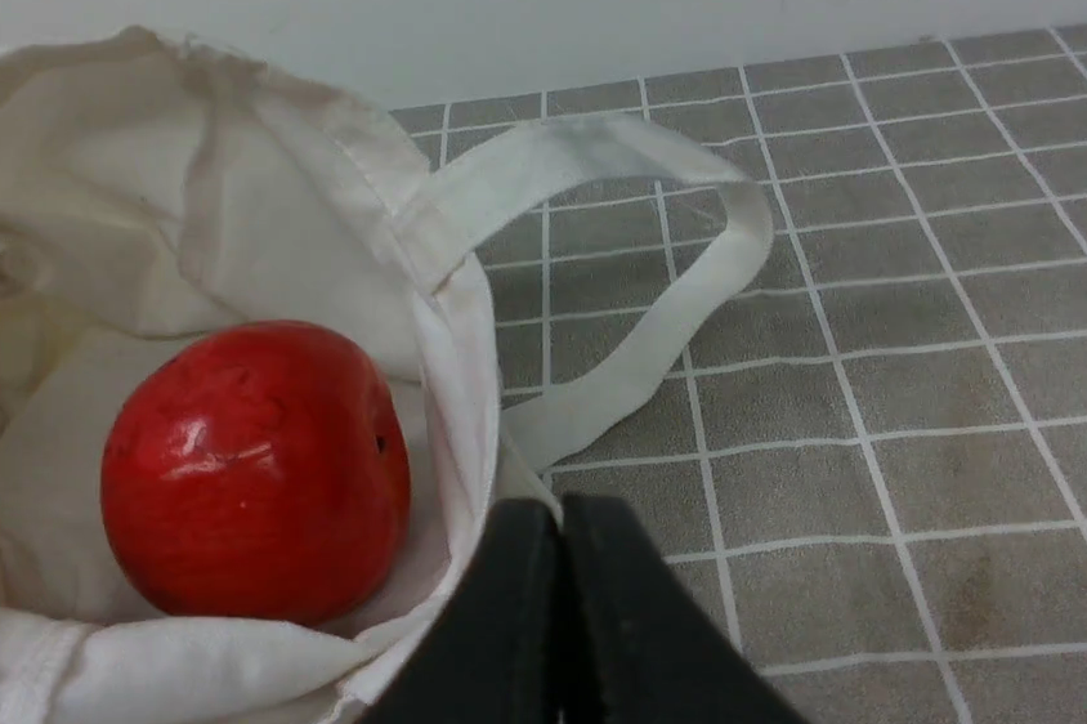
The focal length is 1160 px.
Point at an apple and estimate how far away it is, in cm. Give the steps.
Location: (254, 472)
Edges: (101, 473), (410, 473)
Size in pixels = 410 − 101 = 309 px
Real size ≈ 8.0 cm
Depth = focal length × real size / size in pixels = 1160 × 8.0 / 309 = 30.0 cm
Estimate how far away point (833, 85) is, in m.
0.57
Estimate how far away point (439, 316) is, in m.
0.32
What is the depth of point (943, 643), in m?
0.30
